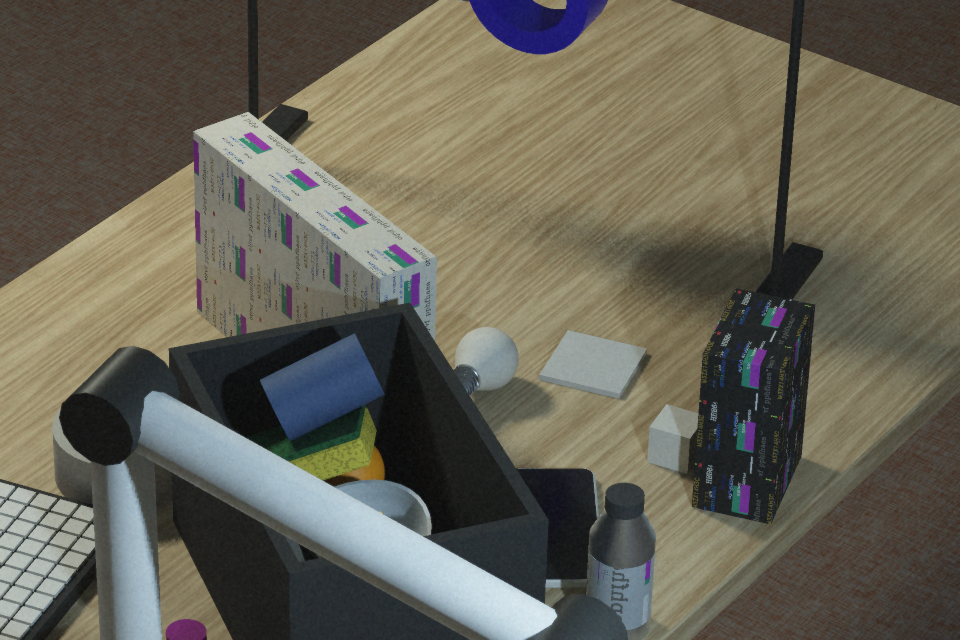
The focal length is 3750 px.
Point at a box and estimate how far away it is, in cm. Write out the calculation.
Position in the image: (752, 405)
Opposite edges: (741, 517), (762, 294)
Size in pixels = sqrt((762 - 741)^2 + (517 - 294)^2) = 224 px
Real size ≈ 18.1 cm
Distance from the camera = focal length * real size / size in pixels = 3750 * 18.1 / 224 = 303.0 cm
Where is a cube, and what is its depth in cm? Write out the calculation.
Position in the image: (673, 439)
Opposite edges: (670, 468), (674, 406)
Size in pixels = sqrt((674 - 670)^2 + (468 - 406)^2) = 62 px
Real size ≈ 5.2 cm
Distance from the camera = focal length * real size / size in pixels = 3750 * 5.2 / 62 = 314.5 cm
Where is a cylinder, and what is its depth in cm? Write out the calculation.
Position in the image: (322, 387)
Opposite edges: (275, 410), (369, 363)
Size in pixels = sqrt((369 - 275)^2 + (410 - 363)^2) = 105 px
Real size ≈ 8.1 cm
Distance from the camera = focal length * real size / size in pixels = 3750 * 8.1 / 105 = 289.3 cm
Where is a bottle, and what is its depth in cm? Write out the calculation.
Position in the image: (623, 558)
Opposite edges: (588, 559), (653, 562)
Size in pixels = sqrt((653 - 588)^2 + (562 - 559)^2) = 65 px
Real size ≈ 5.0 cm
Distance from the camera = focal length * real size / size in pixels = 3750 * 5.0 / 65 = 288.5 cm
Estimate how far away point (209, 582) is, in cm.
293.6
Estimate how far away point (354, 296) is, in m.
3.03
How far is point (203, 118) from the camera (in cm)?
505.9
